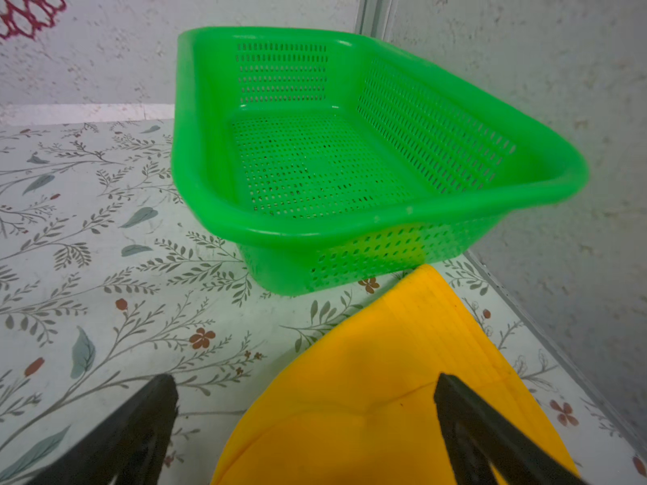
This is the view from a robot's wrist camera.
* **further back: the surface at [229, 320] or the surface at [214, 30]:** the surface at [214, 30]
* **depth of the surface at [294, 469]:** 12.0 centimeters
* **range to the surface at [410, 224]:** 12.5 centimeters
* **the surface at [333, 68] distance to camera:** 40.5 centimeters
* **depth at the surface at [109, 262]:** 20.1 centimeters
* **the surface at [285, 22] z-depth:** 39.6 centimeters
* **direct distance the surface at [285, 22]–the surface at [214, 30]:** 12.1 centimeters
